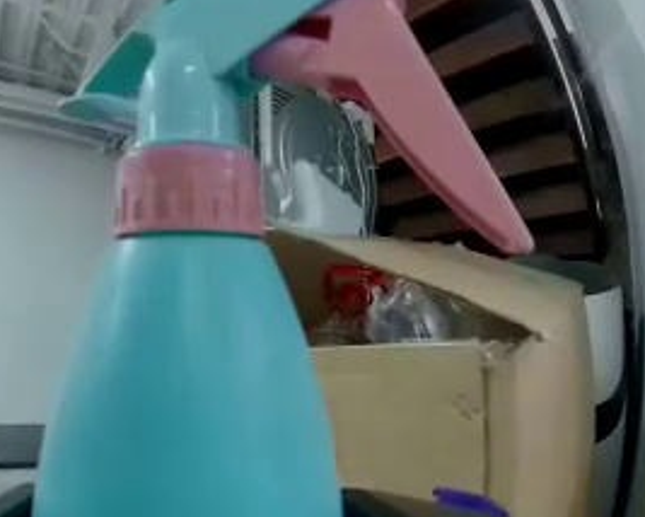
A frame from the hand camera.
[request] Would you say the point at x=22, y=187 sits under 300 centimeters away from the camera? Yes or no?
[reply] yes
[request] Which one is more distant from the lens: the point at x=73, y=42 or the point at x=462, y=366?
[reply] the point at x=73, y=42
[request] Quick sanity check: the point at x=324, y=136 more than 200 centimeters out from the camera? Yes or no?
[reply] no
